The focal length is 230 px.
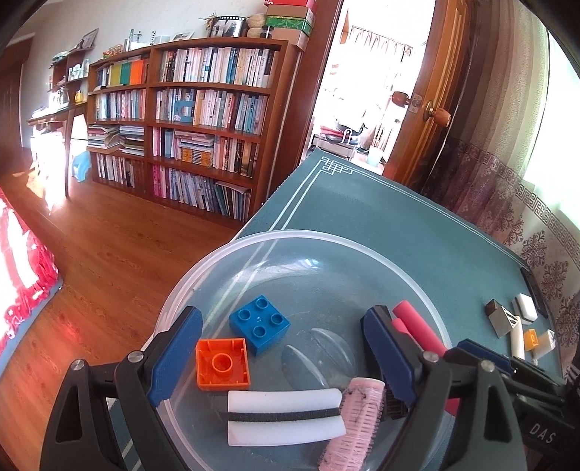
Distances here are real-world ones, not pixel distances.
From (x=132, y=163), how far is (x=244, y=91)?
986 mm

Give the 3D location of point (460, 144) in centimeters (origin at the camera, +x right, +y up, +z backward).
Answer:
(70.3, 38.3, -69.1)

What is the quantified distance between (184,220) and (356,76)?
3644 millimetres

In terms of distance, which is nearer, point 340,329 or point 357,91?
point 340,329

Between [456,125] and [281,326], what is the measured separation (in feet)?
3.63

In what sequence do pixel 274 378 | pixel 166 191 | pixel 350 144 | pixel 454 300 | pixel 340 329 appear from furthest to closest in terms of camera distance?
pixel 350 144
pixel 166 191
pixel 454 300
pixel 340 329
pixel 274 378

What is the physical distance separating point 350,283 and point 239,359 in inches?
5.02

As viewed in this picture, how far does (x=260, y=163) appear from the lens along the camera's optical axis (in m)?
1.12

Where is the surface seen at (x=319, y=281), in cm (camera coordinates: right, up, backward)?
(2.7, -4.3, -20.8)

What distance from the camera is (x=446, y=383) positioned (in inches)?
1.96

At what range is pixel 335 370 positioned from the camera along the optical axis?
14.5 centimetres

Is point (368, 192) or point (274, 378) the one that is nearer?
point (274, 378)

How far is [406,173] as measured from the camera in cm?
66.6

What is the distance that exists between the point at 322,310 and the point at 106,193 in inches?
75.92

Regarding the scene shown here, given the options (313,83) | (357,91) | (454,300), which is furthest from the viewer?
(357,91)

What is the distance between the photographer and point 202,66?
2.963ft

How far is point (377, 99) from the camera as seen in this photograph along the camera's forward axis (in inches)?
127.51

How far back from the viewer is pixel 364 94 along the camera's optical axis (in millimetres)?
3248

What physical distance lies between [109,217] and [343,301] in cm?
159.2

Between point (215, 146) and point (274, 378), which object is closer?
point (274, 378)

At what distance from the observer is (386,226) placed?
32.6 cm

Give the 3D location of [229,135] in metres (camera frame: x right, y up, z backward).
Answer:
(-0.307, 0.520, -1.072)

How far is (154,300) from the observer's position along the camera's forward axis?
33.70 inches
